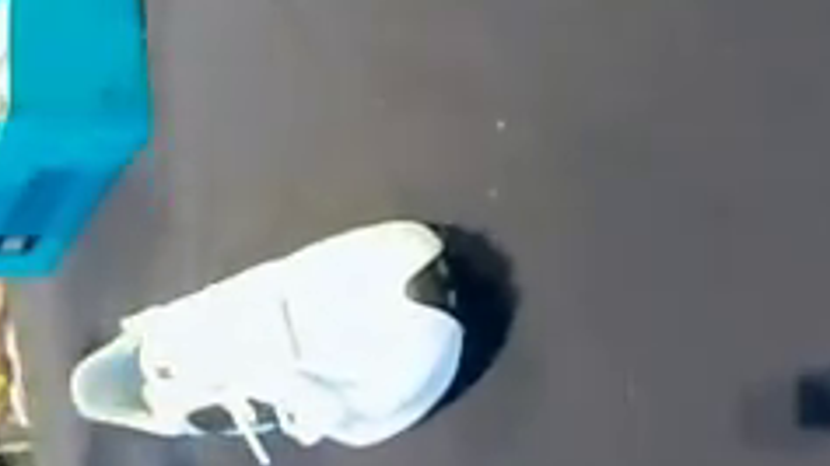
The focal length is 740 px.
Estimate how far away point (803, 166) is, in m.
0.25
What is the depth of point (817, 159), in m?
0.24
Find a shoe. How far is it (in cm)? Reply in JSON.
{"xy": [337, 341], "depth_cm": 34.0}
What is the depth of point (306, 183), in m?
0.46
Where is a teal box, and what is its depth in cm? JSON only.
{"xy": [26, 183], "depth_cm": 62.9}
